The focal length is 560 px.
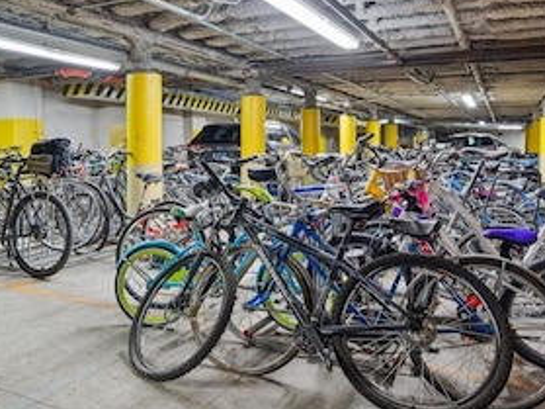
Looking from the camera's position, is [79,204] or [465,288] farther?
[79,204]

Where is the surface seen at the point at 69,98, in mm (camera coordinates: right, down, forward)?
(-3956, -2047, 10260)

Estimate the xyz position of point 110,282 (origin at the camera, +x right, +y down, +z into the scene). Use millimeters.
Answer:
(-1349, 634, 4518)

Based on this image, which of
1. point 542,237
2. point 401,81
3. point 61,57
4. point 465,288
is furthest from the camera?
point 401,81

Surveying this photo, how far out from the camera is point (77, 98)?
34.3ft

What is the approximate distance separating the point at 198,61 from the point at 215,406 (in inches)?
257

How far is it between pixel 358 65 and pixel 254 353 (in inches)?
208

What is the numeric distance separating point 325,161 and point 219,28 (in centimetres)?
171

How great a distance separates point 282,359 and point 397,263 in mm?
797

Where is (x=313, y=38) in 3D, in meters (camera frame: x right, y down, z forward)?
(0.43, -1.91, 6.44)

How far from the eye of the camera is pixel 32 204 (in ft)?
15.3

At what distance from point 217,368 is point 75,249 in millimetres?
3228

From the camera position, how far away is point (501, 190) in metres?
6.06

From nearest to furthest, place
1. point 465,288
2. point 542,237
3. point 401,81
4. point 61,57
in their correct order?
point 465,288 < point 542,237 < point 61,57 < point 401,81

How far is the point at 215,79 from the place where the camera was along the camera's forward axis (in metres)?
8.71

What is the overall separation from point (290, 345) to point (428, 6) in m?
3.55

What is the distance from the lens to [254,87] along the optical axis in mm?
8588

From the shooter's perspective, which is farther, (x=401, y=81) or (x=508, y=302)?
(x=401, y=81)

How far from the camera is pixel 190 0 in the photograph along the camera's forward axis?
184 inches

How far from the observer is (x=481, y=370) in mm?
2954

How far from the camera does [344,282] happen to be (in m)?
2.58

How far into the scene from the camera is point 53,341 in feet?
10.2

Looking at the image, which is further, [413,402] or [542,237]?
[542,237]
